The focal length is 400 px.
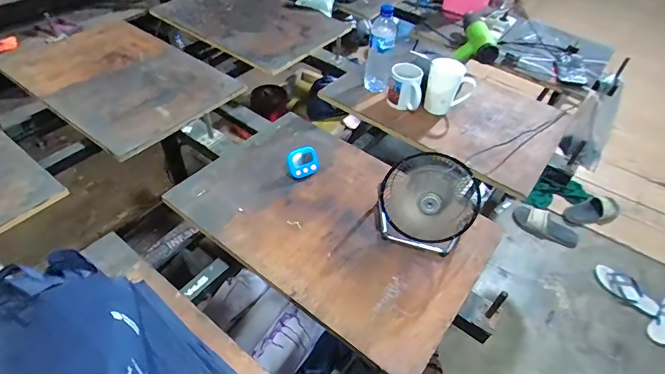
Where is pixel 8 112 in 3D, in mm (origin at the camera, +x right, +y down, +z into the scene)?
(-1670, -384, 2077)

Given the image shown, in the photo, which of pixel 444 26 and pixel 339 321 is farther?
pixel 444 26

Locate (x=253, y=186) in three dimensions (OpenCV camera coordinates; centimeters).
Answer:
(-16.8, -0.1, 86.3)

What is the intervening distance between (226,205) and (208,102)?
1.270ft

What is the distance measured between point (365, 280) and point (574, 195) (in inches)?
77.90

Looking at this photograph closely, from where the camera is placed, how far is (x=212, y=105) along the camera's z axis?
1.09 meters

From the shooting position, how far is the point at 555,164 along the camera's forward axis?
1.03 metres

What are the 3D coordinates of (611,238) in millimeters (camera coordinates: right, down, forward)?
(1455, 271, 2107)

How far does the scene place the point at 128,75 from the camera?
1.14 meters

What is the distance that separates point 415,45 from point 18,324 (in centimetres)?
140.2

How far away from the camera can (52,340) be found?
1.914ft

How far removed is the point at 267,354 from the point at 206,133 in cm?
74.5

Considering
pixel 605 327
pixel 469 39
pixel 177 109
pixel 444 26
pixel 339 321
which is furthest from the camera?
pixel 605 327

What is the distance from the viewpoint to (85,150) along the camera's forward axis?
3.349 feet

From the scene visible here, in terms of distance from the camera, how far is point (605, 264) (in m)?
1.97

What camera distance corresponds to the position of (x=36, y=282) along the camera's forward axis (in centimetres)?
63.6

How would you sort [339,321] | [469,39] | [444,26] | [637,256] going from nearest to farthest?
[339,321] < [469,39] < [444,26] < [637,256]

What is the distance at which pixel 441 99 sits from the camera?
3.488 feet

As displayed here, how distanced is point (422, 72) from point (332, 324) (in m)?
0.68

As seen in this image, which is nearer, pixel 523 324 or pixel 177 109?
pixel 177 109

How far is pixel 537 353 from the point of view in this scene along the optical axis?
163.1 centimetres

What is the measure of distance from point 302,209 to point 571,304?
1.58m

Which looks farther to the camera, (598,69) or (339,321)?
(598,69)
